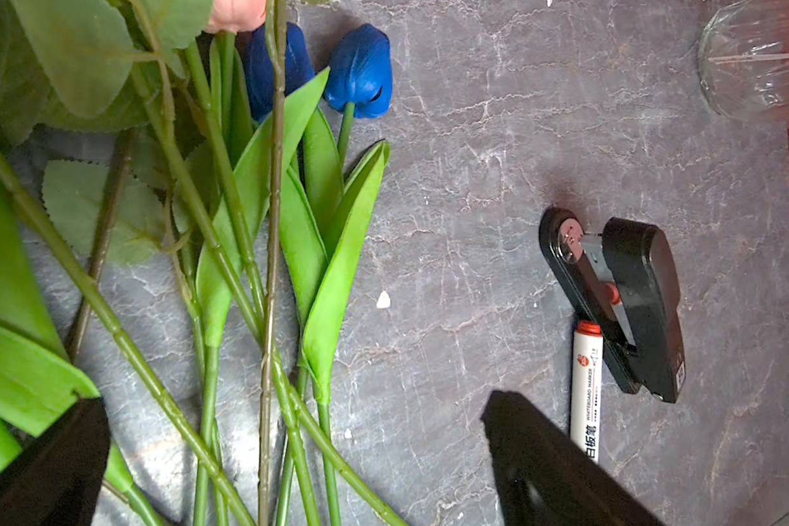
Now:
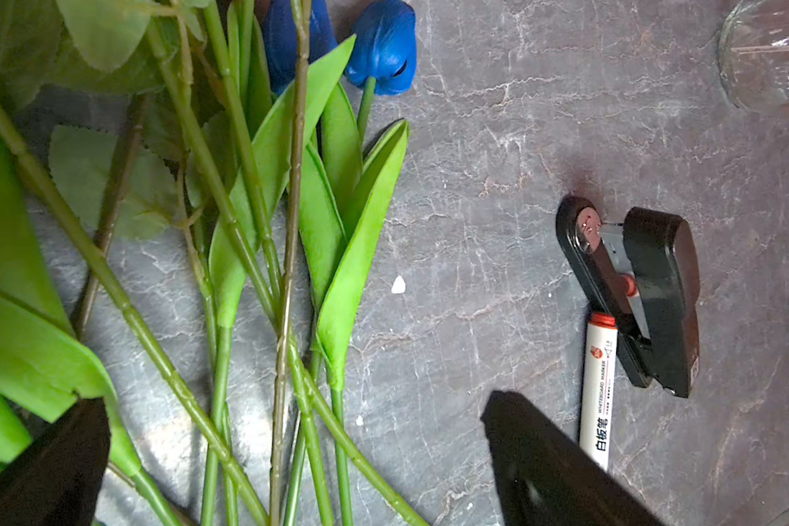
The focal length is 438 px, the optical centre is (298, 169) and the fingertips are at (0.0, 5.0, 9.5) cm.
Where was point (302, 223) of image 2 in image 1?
[285, 244]
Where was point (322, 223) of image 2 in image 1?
[304, 244]
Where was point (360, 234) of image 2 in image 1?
[341, 254]
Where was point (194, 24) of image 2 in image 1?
[176, 64]
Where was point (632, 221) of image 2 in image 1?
[610, 232]
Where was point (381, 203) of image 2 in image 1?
[361, 223]
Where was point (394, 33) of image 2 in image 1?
[370, 61]
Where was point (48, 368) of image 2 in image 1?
[42, 391]
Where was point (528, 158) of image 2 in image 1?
[509, 172]
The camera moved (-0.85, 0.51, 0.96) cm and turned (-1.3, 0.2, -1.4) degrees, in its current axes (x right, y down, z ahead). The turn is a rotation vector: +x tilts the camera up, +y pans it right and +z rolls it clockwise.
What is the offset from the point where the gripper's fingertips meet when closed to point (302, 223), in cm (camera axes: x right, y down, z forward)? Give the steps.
Same point in image 1: (285, 244)
Lens distortion: small
With the camera's turn undone = (285, 244) rotated by (1.3, -0.2, 1.4) degrees = (282, 233)
Shift in x = 282 - 302 = -20 px
Pixels from centre = 282 - 298 = -16 px
Depth = (focal length · move right - pixels from centre · move ahead) / shift = (438 · (-0.85) - (-16) · 0.96) / (-20) = (-372.3 - (-15.36)) / (-20) = -356.94 / (-20) = 17.8 cm
Right of the camera = (x - centre x) · depth / focal length = (302 - 298) · 17.8 / 438 = 0.2 cm
Down from the camera = (y - centre y) · depth / focal length = (223 - 169) · 17.8 / 438 = 2.2 cm
Offset = (right, down, depth) - fingertips = (0.2, 2.2, 17.8) - (0.0, 5.0, 9.5) = (0.2, -2.8, 8.3) cm
Between the fingers? no
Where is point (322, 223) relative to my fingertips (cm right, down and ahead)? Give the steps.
Same point in image 1: (304, 244)
Lens distortion: small
With the camera's turn undone = (304, 244) rotated by (1.3, -0.2, 1.4) degrees = (301, 234)
Shift in x = 301 - 322 = -21 px
Pixels from centre = 301 - 298 = 3 px
Depth = (focal length · move right - pixels from centre · move ahead) / shift = (438 · (-0.85) - 3 · 0.96) / (-21) = (-372.3 - 2.88) / (-21) = -375.18 / (-21) = 17.9 cm
Right of the camera = (x - centre x) · depth / focal length = (322 - 298) · 17.9 / 438 = 1.0 cm
Down from the camera = (y - centre y) · depth / focal length = (223 - 169) · 17.9 / 438 = 2.2 cm
Offset = (right, down, depth) - fingertips = (1.0, 2.2, 17.9) - (0.0, 5.0, 9.5) = (1.0, -2.8, 8.4) cm
Between the fingers? no
